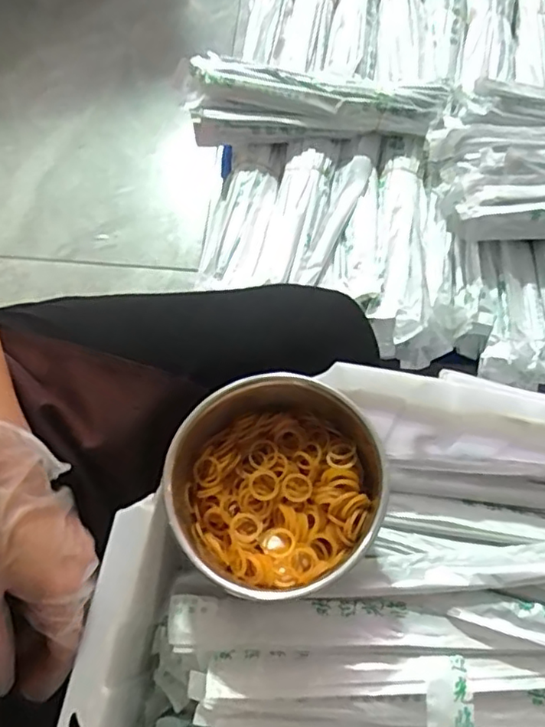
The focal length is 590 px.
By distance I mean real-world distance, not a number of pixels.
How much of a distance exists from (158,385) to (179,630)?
15.6 centimetres

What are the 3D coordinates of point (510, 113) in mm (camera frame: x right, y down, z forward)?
(247, -259, 619)

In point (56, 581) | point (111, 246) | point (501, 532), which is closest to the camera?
point (56, 581)

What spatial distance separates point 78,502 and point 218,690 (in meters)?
0.14

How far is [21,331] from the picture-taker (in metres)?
0.38

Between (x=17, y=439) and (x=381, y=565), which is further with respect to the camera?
(x=381, y=565)

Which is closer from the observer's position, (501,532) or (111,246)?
(501,532)

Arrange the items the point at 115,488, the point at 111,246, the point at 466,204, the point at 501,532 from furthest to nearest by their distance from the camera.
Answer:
1. the point at 111,246
2. the point at 466,204
3. the point at 501,532
4. the point at 115,488

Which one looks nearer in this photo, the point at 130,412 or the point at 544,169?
the point at 130,412

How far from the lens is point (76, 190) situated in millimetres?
983

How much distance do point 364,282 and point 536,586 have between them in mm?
311

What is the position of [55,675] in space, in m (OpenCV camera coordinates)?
(-0.120, 0.173, 0.328)

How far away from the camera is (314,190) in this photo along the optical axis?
642mm

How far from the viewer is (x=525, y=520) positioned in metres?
0.40

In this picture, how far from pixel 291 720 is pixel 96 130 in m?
0.95

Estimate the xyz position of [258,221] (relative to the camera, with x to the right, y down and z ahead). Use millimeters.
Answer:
(-15, -151, 637)

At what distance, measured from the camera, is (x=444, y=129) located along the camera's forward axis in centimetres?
61.3

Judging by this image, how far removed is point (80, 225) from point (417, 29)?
0.56 metres

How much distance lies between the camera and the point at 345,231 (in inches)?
24.10

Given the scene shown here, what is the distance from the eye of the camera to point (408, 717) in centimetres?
37.0

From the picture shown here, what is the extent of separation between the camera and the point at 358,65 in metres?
0.71

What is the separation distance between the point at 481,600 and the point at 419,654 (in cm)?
5.3

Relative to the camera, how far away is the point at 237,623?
380 mm
